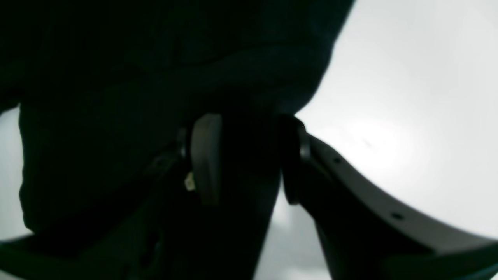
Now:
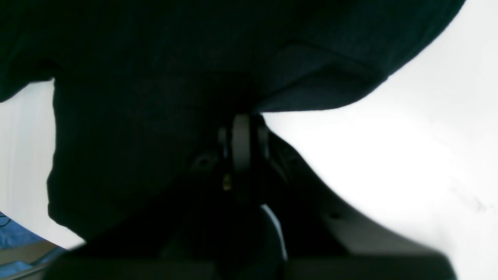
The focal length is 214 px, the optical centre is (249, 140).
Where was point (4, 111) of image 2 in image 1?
out of view
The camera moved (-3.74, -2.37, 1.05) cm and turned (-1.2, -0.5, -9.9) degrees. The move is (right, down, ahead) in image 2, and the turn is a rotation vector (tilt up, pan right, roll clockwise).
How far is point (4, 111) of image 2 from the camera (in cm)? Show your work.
In image 1: out of view, so can't triangulate
Estimated depth ~ 20.1 cm
